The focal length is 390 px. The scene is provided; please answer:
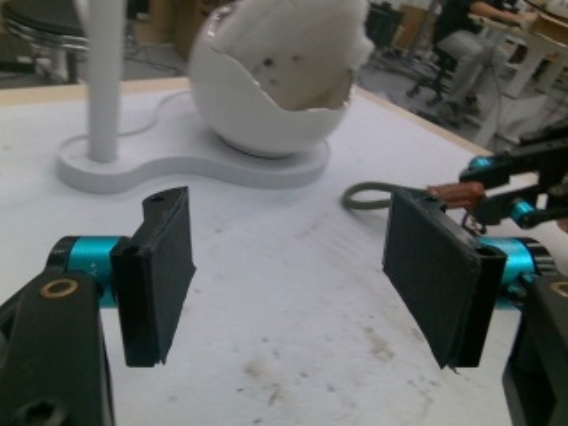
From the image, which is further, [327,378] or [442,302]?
[327,378]

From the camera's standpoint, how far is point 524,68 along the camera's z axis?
3.037m

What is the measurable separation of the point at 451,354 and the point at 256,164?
25.1 centimetres

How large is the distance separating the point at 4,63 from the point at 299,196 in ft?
6.712

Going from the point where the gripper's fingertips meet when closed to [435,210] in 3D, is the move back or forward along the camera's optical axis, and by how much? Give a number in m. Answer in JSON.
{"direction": "back", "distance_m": 0.019}

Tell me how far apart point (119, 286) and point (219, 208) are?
0.674ft

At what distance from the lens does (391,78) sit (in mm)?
3759

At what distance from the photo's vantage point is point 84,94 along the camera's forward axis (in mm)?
359

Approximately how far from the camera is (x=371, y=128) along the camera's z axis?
1.674 feet

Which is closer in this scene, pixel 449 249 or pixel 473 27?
pixel 449 249

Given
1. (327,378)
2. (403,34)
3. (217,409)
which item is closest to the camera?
(217,409)

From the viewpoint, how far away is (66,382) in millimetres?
48

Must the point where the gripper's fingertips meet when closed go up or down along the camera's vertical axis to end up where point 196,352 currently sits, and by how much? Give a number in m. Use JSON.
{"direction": "down", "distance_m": 0.059}

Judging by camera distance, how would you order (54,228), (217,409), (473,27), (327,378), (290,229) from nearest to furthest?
1. (217,409)
2. (327,378)
3. (54,228)
4. (290,229)
5. (473,27)

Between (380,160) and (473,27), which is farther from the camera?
(473,27)

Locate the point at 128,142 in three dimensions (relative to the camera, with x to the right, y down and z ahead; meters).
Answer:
(-0.120, -0.054, 0.290)

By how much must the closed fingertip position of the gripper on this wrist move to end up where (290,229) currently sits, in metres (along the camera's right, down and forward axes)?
(0.003, 0.005, 0.168)

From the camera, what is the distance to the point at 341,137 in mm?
459

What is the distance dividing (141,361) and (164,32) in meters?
2.869

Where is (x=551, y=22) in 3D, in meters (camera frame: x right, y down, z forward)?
(1.869, -1.342, 2.833)

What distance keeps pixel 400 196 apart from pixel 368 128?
16.68 inches

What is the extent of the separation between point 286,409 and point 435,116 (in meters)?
3.505

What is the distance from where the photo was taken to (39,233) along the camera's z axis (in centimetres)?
20.9

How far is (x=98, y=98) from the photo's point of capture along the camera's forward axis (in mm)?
235

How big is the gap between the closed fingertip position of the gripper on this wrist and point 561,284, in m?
0.064

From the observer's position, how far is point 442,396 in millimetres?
206

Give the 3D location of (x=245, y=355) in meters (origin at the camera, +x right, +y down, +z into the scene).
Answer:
(-0.019, 0.070, 0.188)
